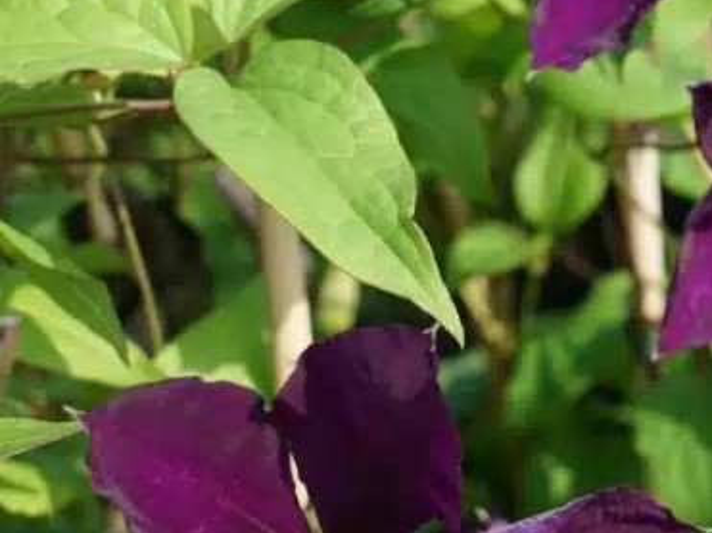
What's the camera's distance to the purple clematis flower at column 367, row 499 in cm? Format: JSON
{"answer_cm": 49.2}

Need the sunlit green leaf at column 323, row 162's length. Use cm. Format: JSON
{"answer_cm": 6.4}

